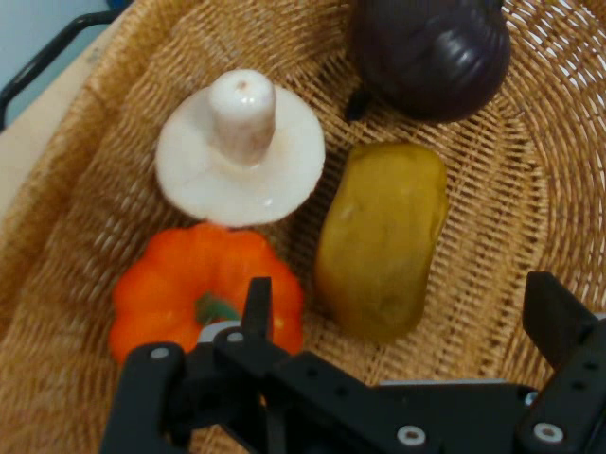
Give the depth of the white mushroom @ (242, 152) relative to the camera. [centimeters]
The camera is 24.9 cm from the white mushroom @ (242, 152).
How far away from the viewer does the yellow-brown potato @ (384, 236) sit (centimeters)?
Somewhere near 24.4 cm.
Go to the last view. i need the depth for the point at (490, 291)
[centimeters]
Somewhere near 29.2 cm.
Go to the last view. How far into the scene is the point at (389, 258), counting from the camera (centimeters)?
Looks like 24.2 cm.
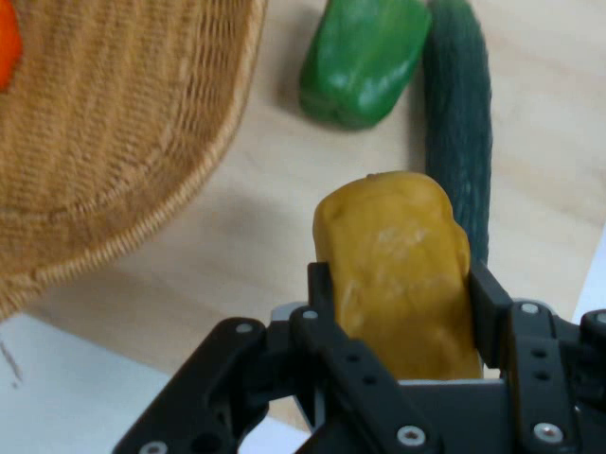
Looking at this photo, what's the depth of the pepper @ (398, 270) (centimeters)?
Approximately 18.4 cm.
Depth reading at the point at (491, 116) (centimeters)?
Maybe 38.0 cm.
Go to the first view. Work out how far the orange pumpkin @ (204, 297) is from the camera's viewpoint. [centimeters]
Maybe 22.8 cm.
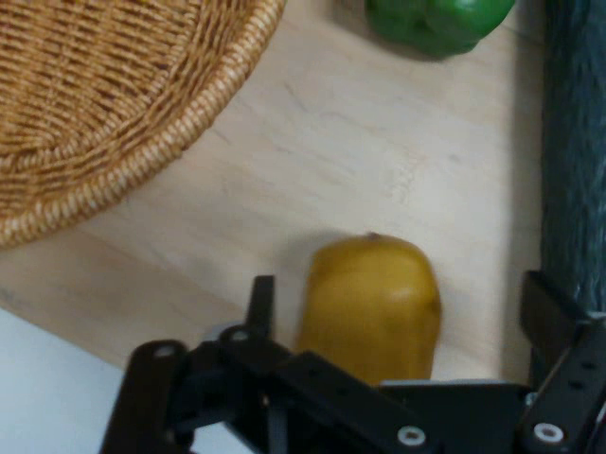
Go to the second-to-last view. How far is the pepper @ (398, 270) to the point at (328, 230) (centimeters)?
That's roughly 2.8 cm.
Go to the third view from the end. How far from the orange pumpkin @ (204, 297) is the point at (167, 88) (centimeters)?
Roughly 11.4 cm in a straight line.
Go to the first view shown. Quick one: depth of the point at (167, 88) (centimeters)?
The camera is 28.2 cm from the point at (167, 88).
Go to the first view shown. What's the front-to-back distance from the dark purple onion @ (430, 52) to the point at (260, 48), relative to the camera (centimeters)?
The gap is 6.6 cm.
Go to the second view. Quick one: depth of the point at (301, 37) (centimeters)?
About 38.0 cm from the camera.
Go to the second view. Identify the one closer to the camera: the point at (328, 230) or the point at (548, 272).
It looks like the point at (328, 230) is nearer.
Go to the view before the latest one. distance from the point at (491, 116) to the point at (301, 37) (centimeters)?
It's about 13.6 cm.
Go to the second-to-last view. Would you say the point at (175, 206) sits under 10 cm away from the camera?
Nope.
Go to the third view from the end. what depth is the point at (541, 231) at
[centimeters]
Close to 29.8 cm.
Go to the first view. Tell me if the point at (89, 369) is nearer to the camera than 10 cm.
Nope.
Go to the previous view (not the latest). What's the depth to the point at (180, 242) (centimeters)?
Maybe 35.3 cm.
